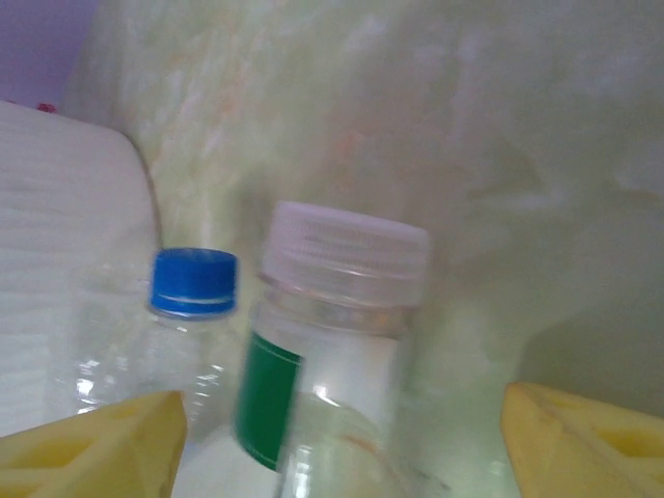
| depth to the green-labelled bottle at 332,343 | 0.090 meters |
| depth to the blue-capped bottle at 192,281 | 0.136 meters |
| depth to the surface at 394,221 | 0.122 meters |
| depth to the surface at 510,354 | 0.098 meters |
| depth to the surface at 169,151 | 0.235 meters |
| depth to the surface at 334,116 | 0.141 meters |
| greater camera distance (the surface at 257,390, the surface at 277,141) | the surface at 277,141 |
